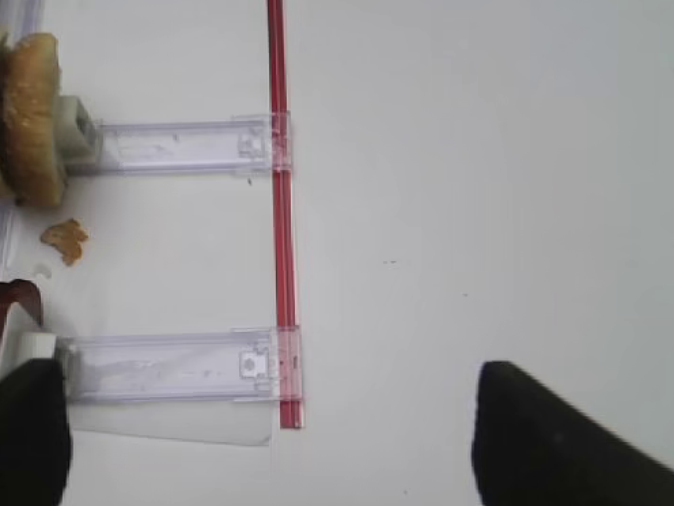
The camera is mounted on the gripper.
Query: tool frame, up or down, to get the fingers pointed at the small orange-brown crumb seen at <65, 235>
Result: Down
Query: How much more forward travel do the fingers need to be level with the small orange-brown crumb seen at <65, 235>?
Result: 25.3 centimetres
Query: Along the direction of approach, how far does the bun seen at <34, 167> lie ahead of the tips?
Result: 22.1 centimetres
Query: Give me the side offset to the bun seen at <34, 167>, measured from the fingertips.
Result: Left by 11.7 centimetres
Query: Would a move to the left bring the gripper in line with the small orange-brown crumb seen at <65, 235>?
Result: Yes
